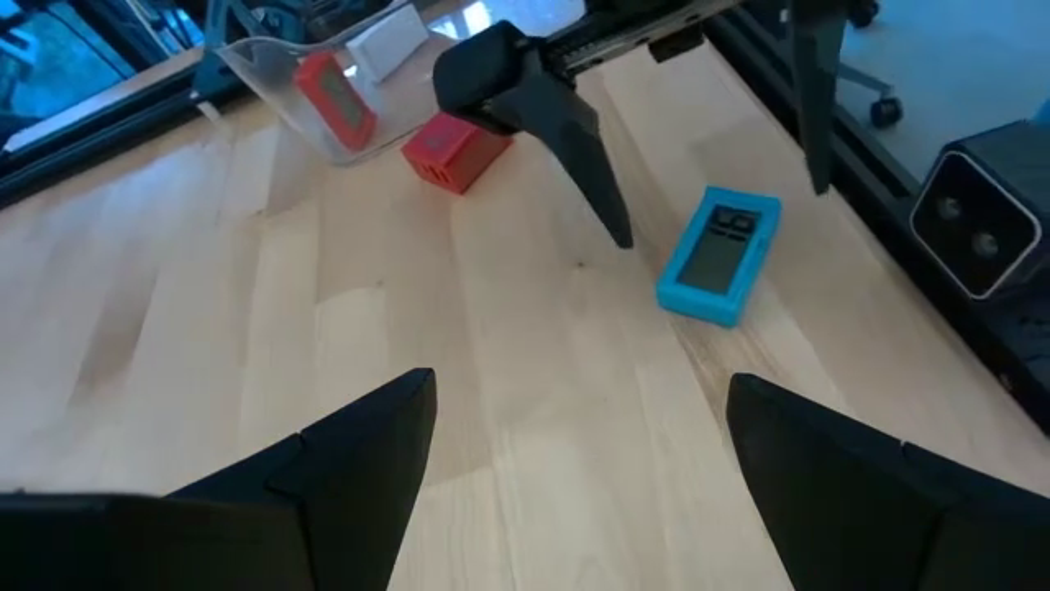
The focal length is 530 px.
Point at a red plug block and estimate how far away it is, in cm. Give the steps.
Location: (450, 150)
Endpoints: (429, 123), (482, 172)
Span in the image = √((482 − 429)² + (172 − 123)²) = 72 px
Actual span ≈ 4.7 cm
Distance = focal length × actual span / span in the image = 530 × 4.7 / 72 = 34.6 cm
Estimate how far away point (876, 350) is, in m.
0.206
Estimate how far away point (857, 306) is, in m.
0.218
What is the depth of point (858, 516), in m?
0.068
